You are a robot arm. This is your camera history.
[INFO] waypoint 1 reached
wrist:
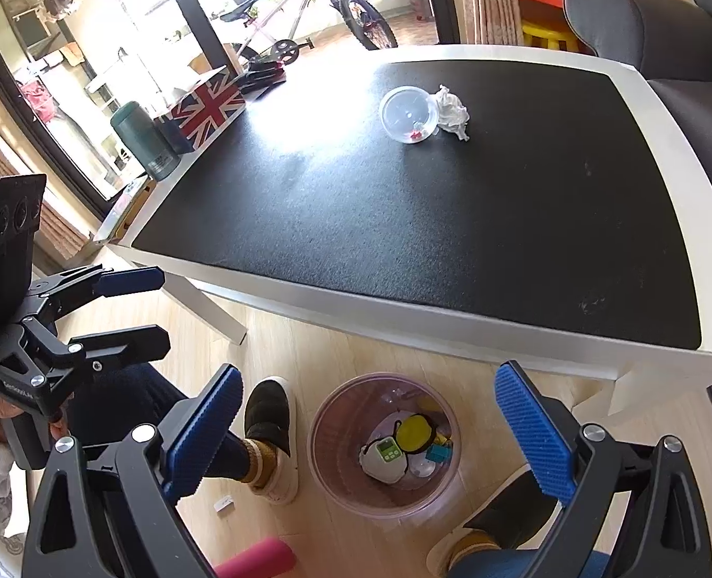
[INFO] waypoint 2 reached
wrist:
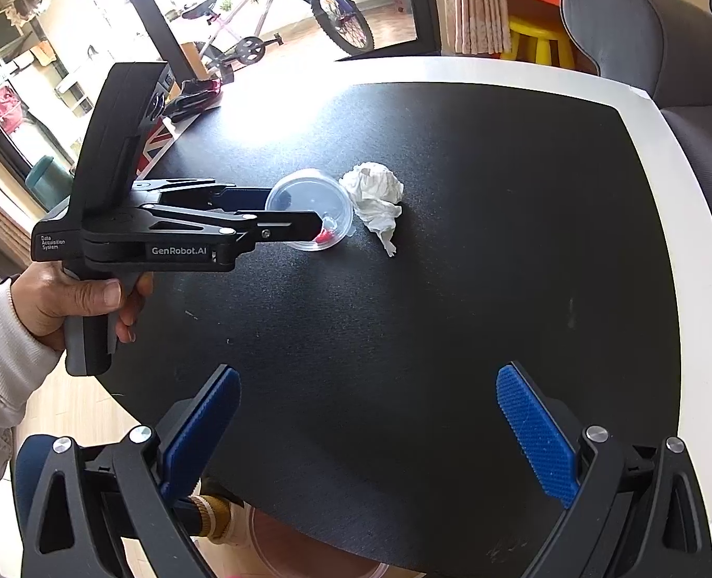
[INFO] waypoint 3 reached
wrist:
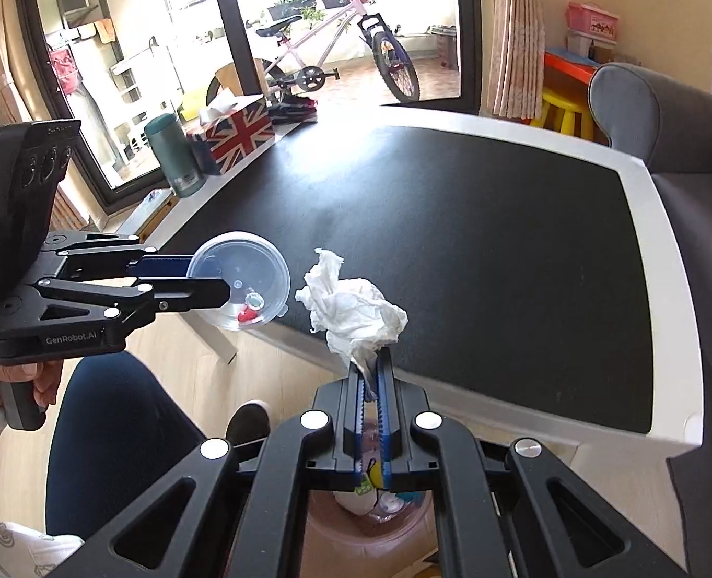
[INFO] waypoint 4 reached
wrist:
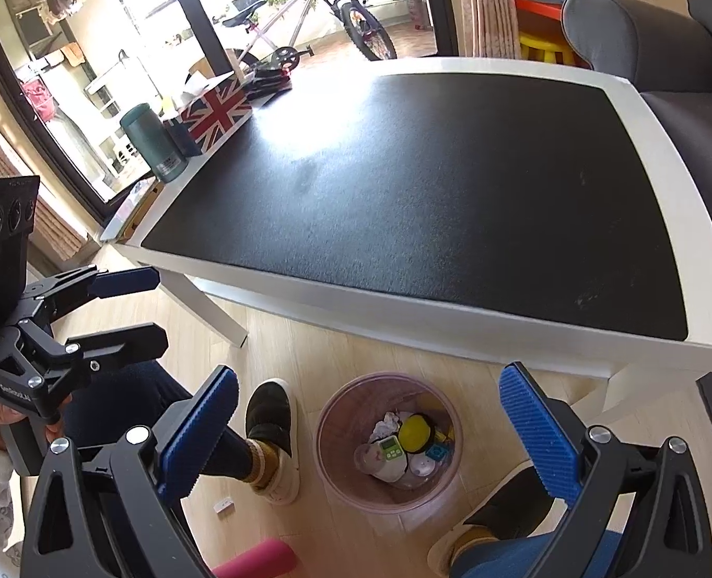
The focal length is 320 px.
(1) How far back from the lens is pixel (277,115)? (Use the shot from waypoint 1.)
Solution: Approximately 0.452 m.
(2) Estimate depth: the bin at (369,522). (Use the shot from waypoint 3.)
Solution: The camera is 0.510 m from the bin at (369,522).
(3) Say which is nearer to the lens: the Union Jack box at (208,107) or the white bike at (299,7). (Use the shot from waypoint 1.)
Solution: That's the Union Jack box.
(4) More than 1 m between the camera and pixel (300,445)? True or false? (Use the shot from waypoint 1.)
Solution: False
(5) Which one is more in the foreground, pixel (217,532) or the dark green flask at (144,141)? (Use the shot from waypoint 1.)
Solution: The dark green flask at (144,141) is in front.
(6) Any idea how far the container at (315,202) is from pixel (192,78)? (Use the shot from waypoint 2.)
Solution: Roughly 1.332 m.
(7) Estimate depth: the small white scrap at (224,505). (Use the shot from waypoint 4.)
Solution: That's 0.580 m.
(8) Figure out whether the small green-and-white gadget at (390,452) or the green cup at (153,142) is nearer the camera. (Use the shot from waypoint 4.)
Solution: The closer one is the green cup.
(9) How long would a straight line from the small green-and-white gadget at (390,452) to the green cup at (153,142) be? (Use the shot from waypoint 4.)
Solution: About 0.707 m.
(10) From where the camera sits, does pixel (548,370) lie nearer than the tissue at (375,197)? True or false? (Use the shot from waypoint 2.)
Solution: True
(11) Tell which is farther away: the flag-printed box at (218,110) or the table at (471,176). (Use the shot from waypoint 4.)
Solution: It's the flag-printed box.
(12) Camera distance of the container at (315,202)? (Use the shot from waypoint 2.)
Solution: 0.207 m from the camera.
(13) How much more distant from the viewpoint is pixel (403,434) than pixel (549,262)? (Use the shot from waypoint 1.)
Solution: 0.350 m.
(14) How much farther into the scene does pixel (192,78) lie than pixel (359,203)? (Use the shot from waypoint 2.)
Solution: My estimate is 0.804 m.
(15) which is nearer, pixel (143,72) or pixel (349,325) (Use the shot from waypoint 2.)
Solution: pixel (143,72)
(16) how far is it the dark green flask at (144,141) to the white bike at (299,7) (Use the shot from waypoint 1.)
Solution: They're about 1.442 m apart.
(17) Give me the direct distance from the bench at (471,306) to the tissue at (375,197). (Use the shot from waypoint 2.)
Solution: I'd say 0.094 m.
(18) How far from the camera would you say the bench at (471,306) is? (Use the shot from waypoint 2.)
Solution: 0.184 m or so.
